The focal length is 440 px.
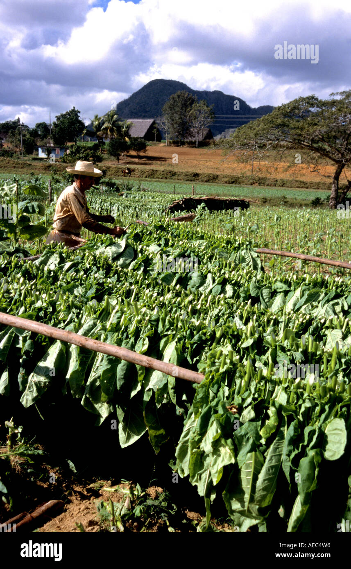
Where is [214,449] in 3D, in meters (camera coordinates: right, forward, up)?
(0.20, 2.22, -0.84)

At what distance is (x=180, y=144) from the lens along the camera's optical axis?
249ft

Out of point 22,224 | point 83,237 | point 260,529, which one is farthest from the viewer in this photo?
point 83,237

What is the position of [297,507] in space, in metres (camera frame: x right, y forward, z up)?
(0.57, 2.04, -1.04)

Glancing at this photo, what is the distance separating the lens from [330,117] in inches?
955

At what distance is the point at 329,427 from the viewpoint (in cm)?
202

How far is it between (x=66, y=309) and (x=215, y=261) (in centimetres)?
232

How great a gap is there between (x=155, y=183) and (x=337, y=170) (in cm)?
1890

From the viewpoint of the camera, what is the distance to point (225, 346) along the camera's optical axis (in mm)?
2779

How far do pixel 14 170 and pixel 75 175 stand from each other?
38.2 metres

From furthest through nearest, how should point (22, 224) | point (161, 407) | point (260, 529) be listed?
point (22, 224), point (161, 407), point (260, 529)

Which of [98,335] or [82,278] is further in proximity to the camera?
[82,278]

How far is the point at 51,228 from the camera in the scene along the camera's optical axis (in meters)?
8.50

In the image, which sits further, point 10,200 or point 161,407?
point 10,200

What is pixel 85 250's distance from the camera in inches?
202

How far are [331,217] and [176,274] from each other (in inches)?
568

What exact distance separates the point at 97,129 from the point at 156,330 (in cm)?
6028

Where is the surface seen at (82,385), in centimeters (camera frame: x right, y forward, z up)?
(-63, 297, -69)

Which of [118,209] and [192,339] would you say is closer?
[192,339]

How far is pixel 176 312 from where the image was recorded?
3.39m

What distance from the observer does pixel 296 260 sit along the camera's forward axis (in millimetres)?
6820

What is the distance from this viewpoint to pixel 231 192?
3569cm

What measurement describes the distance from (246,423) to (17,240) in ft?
18.0
